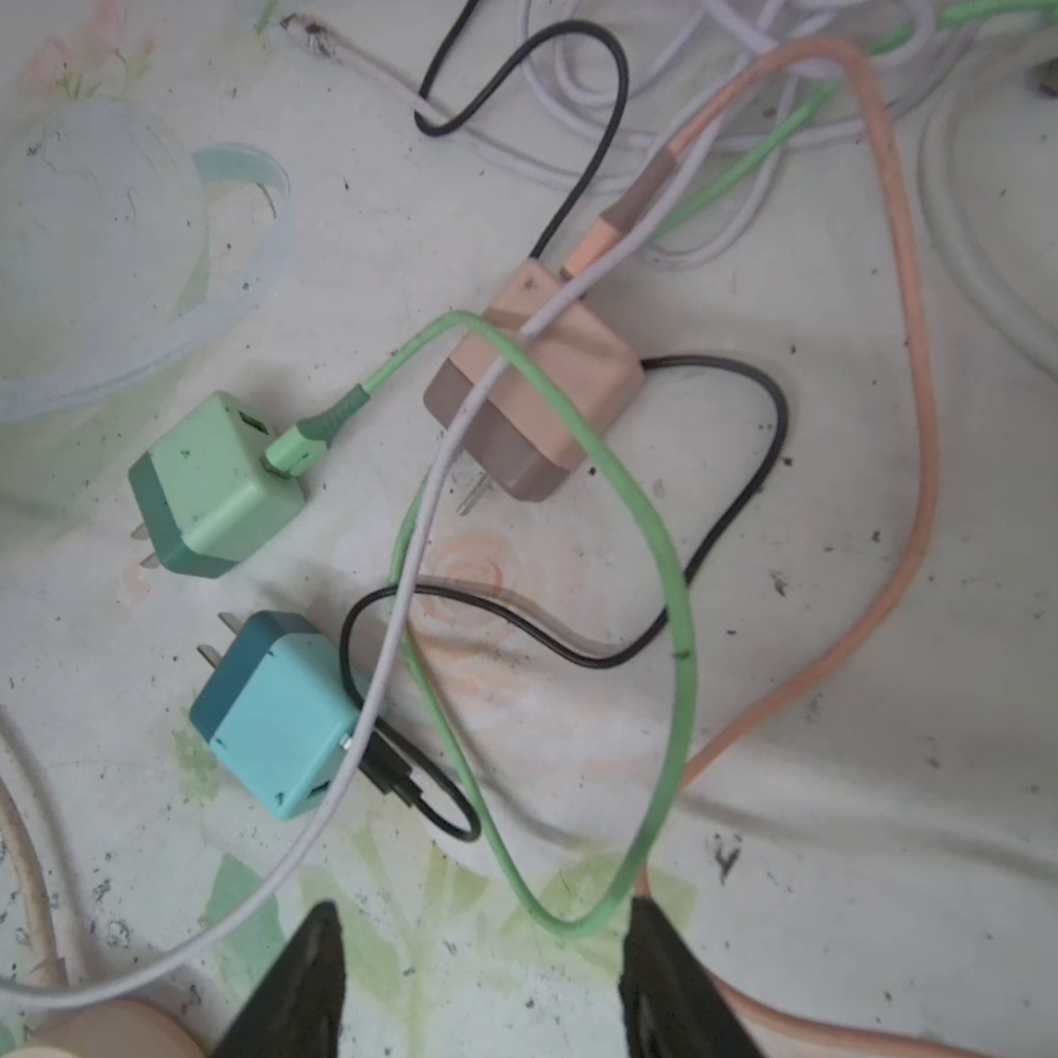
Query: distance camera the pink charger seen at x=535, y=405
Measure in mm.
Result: ~160 mm.
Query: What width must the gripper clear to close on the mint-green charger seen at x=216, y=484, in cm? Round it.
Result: ~5 cm.
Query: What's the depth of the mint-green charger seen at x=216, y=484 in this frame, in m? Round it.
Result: ~0.19 m.
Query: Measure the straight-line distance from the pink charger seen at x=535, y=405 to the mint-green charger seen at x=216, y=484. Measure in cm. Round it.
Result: ~10 cm.
